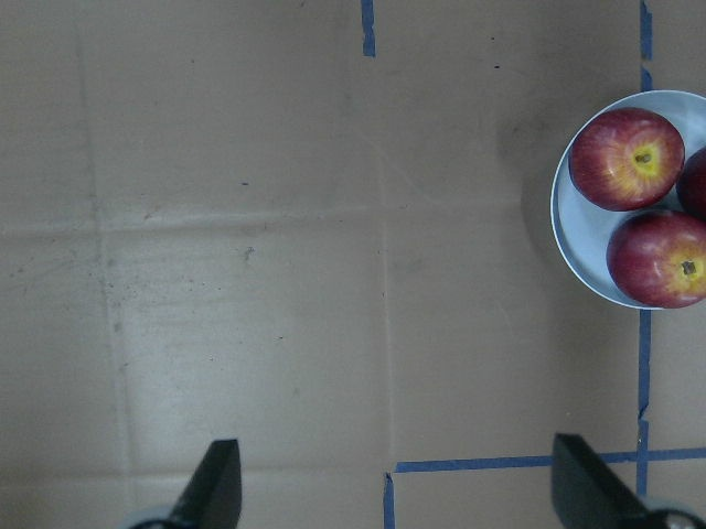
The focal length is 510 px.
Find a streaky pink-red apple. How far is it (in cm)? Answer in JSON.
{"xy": [626, 157], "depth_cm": 37.2}
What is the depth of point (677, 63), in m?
0.431
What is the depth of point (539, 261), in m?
0.453
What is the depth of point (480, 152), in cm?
44.2
